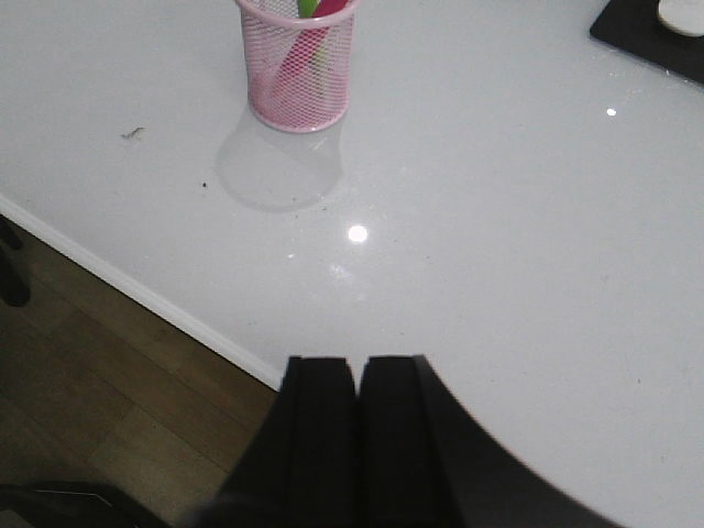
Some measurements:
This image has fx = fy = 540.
Looking at this photo, what's the depth of the spot at pixel <228, 138>? I need it in centimeters.
42.2
Work out how far the spot at pixel <432, 173> is from the camera's viewpoint. I need it in centimeters.
42.0
How far are the spot at pixel <228, 138> and the spot at pixel <295, 157> from each other? I need it in centimeters.
5.5
Which object has the greater depth, the spot at pixel <266, 216> or the spot at pixel <438, 439>?
spot at pixel <266, 216>
